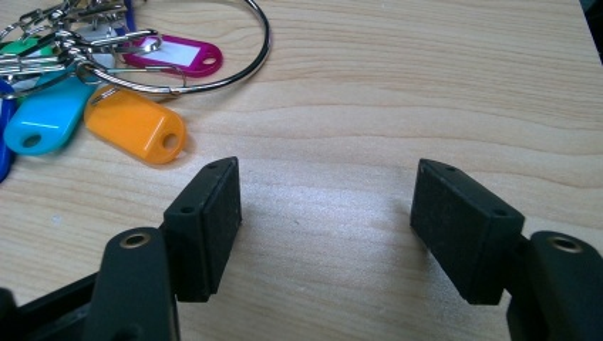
Please tell me the depth of the orange tag as seen from the camera. (Unit: inches) Number only.
4.7
Confirm or deny: the orange tag is wider than 0.45 in.
Yes.
